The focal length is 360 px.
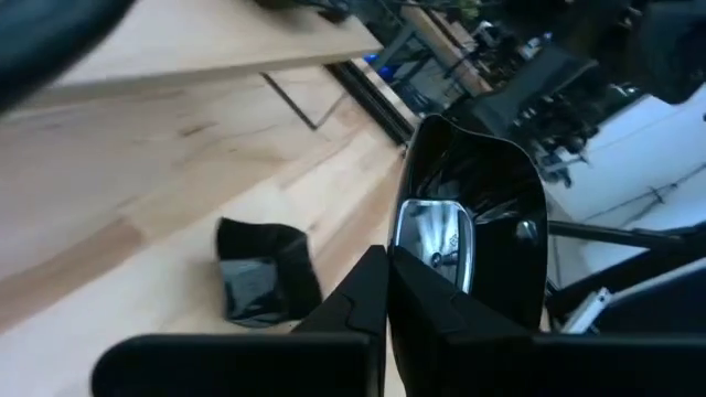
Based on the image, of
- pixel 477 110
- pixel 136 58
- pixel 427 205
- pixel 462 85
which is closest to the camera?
pixel 427 205

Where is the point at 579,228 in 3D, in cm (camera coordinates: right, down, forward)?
(37.8, 4.5, 59.8)

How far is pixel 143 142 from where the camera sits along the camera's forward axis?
0.31m

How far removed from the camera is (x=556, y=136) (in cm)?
183.3

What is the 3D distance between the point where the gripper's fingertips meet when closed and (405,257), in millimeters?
16

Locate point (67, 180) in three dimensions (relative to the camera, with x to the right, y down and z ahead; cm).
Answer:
(-20.6, -1.6, 25.4)

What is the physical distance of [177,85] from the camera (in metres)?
0.18

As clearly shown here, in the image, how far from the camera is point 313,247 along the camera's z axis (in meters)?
0.38

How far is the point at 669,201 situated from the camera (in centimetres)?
348.3

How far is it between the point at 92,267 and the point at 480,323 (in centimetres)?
26.1

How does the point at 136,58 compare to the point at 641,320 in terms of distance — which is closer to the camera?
the point at 136,58

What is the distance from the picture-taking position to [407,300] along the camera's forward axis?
0.08 m

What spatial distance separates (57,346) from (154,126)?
0.662 feet

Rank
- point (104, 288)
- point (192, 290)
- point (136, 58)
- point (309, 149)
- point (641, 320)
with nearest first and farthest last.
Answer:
point (136, 58), point (104, 288), point (192, 290), point (309, 149), point (641, 320)

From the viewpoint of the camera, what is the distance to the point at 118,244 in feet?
0.82

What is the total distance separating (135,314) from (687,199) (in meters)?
4.60

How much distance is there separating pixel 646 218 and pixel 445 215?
178.03 inches

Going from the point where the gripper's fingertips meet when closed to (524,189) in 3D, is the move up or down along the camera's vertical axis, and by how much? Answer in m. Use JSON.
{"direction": "up", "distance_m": 0.024}

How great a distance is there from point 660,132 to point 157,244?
4.42 metres

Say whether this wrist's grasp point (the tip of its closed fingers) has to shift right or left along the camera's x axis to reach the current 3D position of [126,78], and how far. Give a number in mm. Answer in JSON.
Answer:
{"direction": "left", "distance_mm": 107}

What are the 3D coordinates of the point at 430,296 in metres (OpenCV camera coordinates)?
(0.015, 0.019, 0.072)

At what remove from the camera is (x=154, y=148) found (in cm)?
31.7

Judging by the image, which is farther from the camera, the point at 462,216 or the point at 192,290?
the point at 192,290

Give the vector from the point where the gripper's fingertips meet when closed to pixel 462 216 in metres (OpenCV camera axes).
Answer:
(0.031, -0.013, 0.027)

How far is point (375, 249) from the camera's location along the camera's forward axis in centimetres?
10.2

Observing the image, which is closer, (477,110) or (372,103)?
(477,110)

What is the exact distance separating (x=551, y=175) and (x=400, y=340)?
429.3cm
